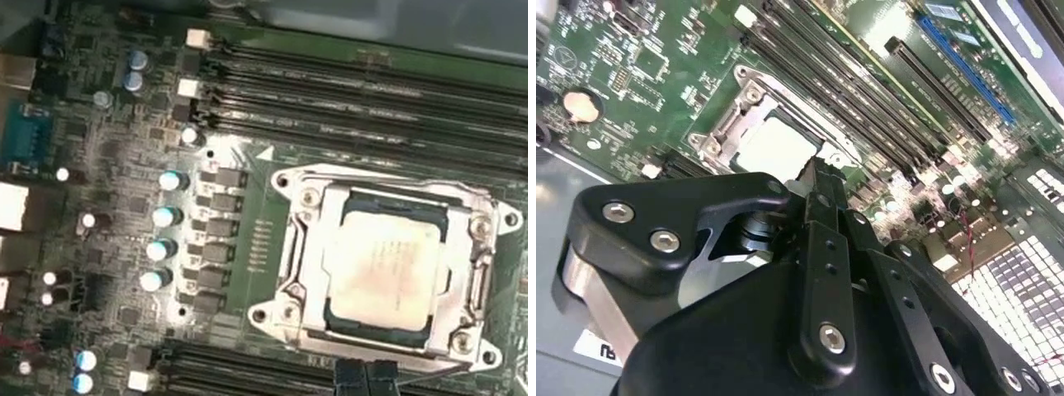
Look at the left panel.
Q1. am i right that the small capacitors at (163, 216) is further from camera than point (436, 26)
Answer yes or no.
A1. Yes.

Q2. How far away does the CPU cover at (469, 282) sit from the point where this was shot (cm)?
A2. 21.7 centimetres.

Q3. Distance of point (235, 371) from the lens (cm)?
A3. 23.5 centimetres.

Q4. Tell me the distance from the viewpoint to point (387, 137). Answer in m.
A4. 0.226 metres.

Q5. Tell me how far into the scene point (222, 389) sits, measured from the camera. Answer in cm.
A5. 23.5 centimetres.

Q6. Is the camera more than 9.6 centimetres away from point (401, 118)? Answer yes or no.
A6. Yes.

